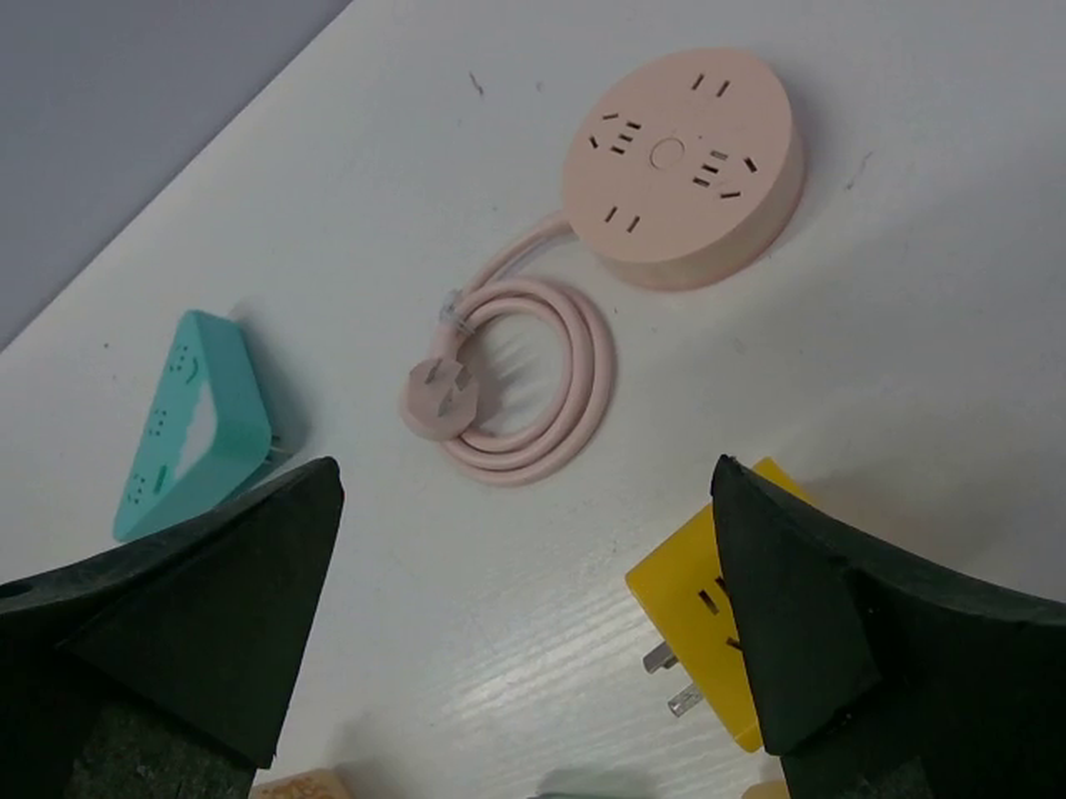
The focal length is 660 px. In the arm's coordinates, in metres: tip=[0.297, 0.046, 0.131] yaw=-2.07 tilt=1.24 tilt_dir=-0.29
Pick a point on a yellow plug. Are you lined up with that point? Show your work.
Yellow plug: at (678, 586)
Where the gripper would land if it went straight down: (702, 530)
Error right in the image ≈ 0.010 m, after correcting for the viewing angle (in raw pixels, the point is left of the landing spot)
Error up in the image ≈ -0.023 m
Image right, in the arm's axes = (cos(yaw), sin(yaw)) = (cos(-2.07), sin(-2.07)) = (-0.479, -0.878)
Image up, in the arm's axes = (-sin(yaw), cos(yaw)) = (0.878, -0.479)
Move = error right × image right + error up × image up = 0.010 × (-0.479, -0.878) + (-0.023) × (0.878, -0.479) = (-0.025, 0.002) m
New position = tip + move = (0.297, 0.046) + (-0.025, 0.002) = (0.272, 0.048) m
Length of the move = √((-0.025)² + 0.002²) = 0.025 m
Lined up (within 0.02 m)? 0.025 ≥ 0.02, so no
